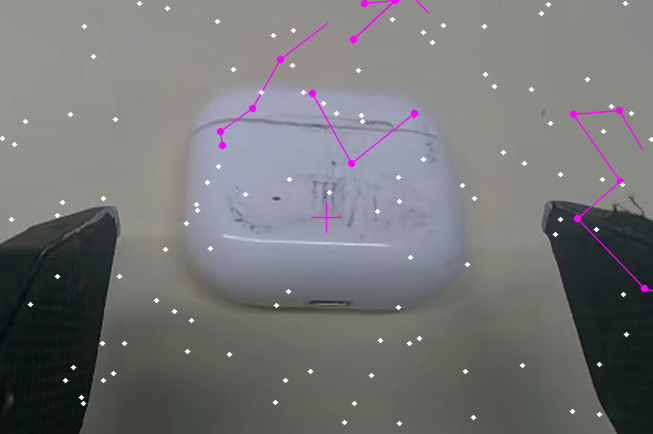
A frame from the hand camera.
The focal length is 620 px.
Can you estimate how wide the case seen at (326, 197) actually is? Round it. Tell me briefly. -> Side to side, the width of the case seen at (326, 197) is about 2 inches.
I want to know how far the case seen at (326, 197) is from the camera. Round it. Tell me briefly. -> From the lens, the case seen at (326, 197) is about 4 inches away.
